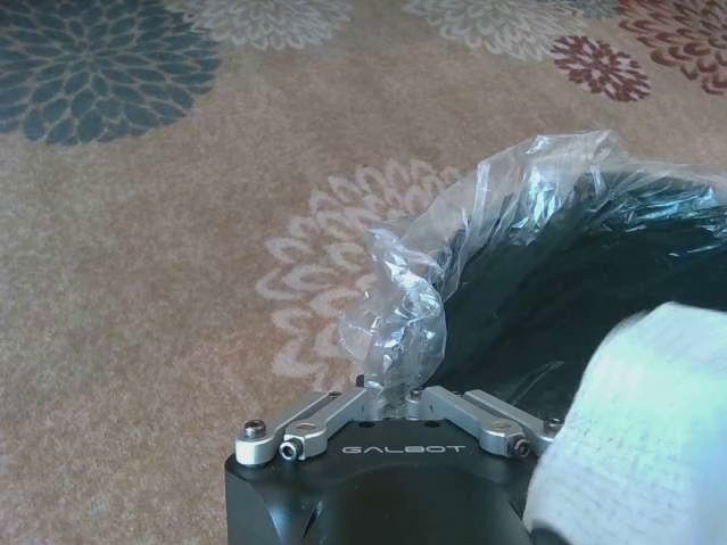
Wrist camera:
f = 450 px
what is distance between pixel <118, 321> and pixel <72, 500>
Report lengths in inches. Digits only.
6.6
Say which is nearer to the lens: pixel <72, 500> or pixel <321, 38>.
pixel <72, 500>
distance from camera to pixel <352, 80> (inches)? Digits only.
29.4
